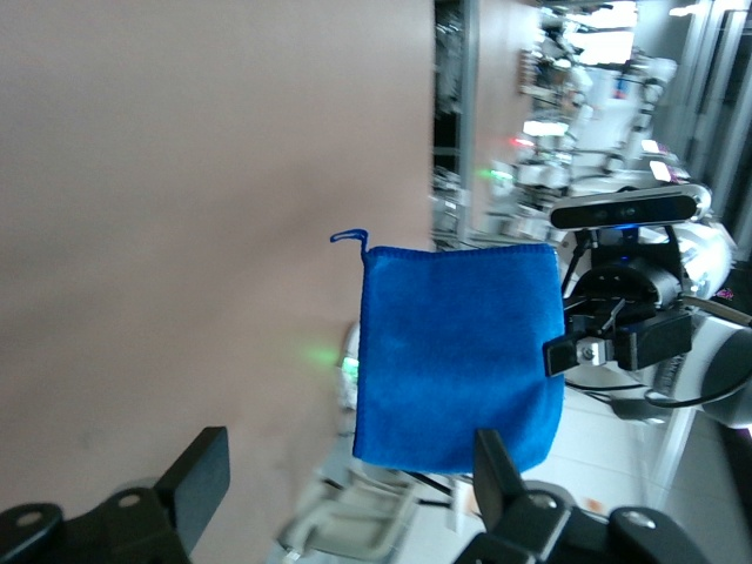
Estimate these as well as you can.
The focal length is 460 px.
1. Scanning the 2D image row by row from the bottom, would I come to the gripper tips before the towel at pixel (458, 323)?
yes
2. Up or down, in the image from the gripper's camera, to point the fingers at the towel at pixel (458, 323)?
up
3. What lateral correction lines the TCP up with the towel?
right 5.9 centimetres
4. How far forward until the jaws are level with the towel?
about 11.8 centimetres
